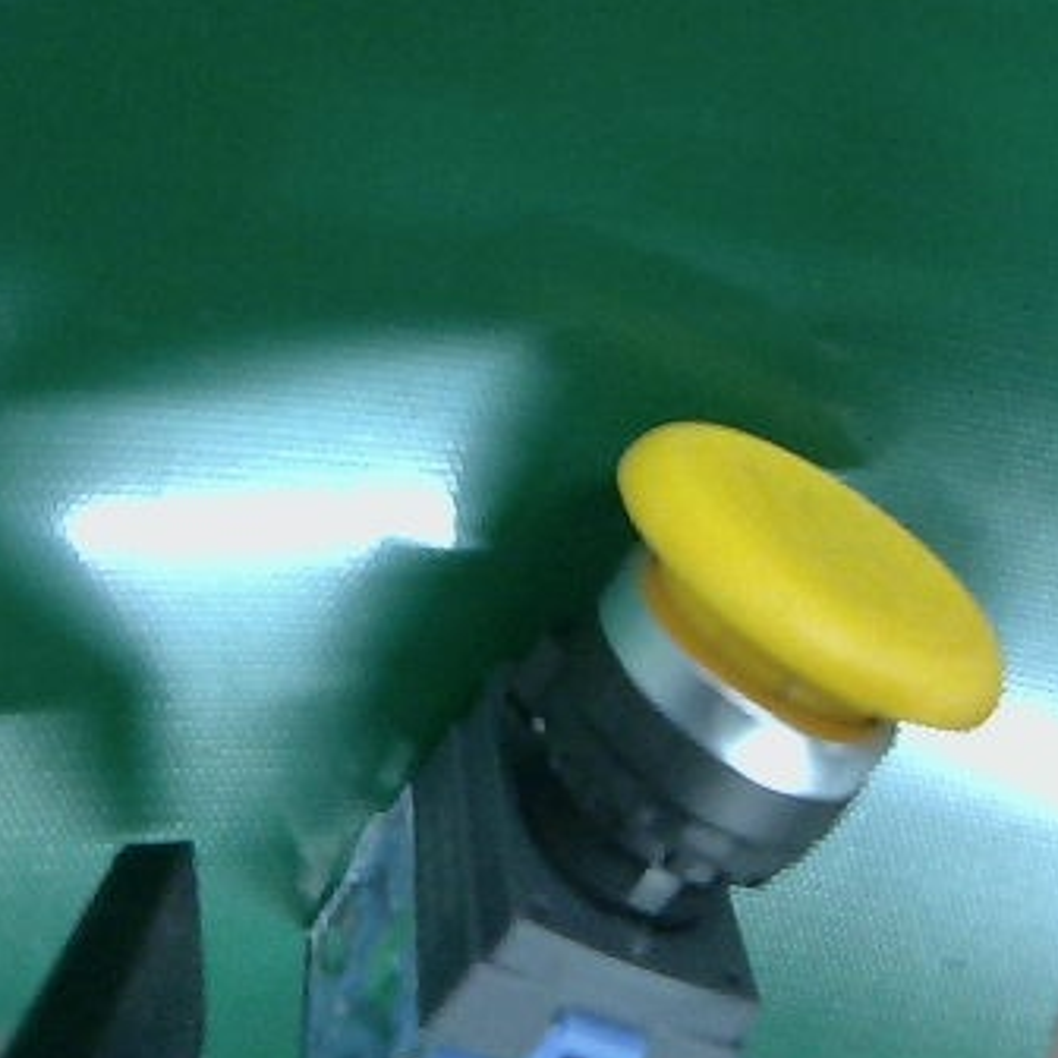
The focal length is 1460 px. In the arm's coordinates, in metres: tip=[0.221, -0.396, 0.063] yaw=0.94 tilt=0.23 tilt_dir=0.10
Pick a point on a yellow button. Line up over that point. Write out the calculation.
Yellow button: at (788, 584)
Spot straight below the gripper: (633, 867)
Offset right in the image ≈ 0.006 m
Offset up in the image ≈ 0.048 m
Image right, in the arm's axes = (cos(yaw), sin(yaw)) = (cos(0.94), sin(0.94)) = (0.590, 0.808)
Image up, in the arm's axes = (-sin(yaw), cos(yaw)) = (-0.808, 0.590)
Move = offset right · image right + offset up · image up = 0.006 · (0.590, 0.808) + 0.048 · (-0.808, 0.590) = (-0.035, 0.033) m
Goal = tip + move = (0.221, -0.396) + (-0.035, 0.033) = (0.186, -0.363) m
Distance to move = √((-0.035)² + 0.033²) = 0.048 m
Already lined up (within 0.02 m)? 0.048 ≥ 0.02, so no
